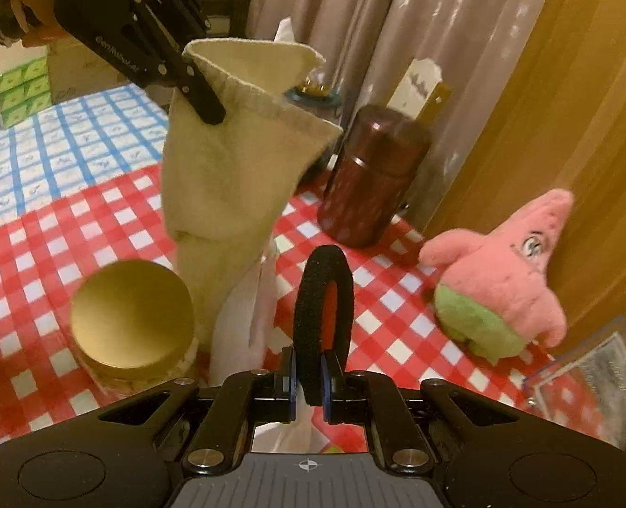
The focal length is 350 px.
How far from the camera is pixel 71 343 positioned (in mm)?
301

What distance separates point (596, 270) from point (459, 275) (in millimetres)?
235

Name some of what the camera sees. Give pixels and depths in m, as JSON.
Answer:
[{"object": "cream towel", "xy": [234, 175], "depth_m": 0.225}, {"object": "tabletop", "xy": [29, 241], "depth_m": 0.362}]

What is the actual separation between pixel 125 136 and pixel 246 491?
1286mm

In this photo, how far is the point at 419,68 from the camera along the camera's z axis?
103.3 cm

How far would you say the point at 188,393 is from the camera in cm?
8.5

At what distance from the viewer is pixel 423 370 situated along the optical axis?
1.319 feet

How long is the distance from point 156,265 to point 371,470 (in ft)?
0.77

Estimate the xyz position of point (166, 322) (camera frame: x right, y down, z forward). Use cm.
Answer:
(-9.9, 4.5, 21.8)

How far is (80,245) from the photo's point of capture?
0.39m

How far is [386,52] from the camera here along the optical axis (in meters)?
1.33

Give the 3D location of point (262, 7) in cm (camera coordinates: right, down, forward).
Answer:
(-29.7, -149.8, 171.2)

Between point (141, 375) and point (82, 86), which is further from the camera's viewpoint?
point (82, 86)

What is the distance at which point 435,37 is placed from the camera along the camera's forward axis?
115.8cm

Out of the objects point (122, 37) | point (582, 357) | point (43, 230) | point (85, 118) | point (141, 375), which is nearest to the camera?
point (122, 37)

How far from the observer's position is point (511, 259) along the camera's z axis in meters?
0.38

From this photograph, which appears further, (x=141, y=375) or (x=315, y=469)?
(x=141, y=375)

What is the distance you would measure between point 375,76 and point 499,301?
135.6 cm
